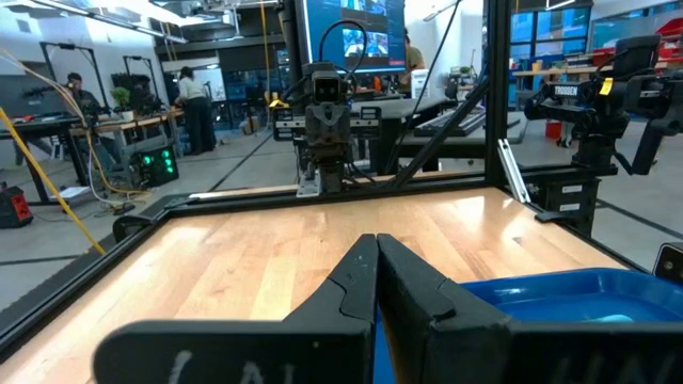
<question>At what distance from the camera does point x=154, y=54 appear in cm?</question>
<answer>545 centimetres</answer>
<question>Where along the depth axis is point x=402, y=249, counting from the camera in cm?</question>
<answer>9 centimetres</answer>
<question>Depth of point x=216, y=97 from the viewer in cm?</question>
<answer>556 centimetres</answer>
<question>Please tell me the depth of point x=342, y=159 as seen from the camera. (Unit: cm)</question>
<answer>76 centimetres</answer>
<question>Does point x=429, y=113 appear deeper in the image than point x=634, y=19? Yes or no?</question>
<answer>No</answer>
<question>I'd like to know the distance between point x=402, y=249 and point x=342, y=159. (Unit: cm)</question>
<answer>68 centimetres</answer>
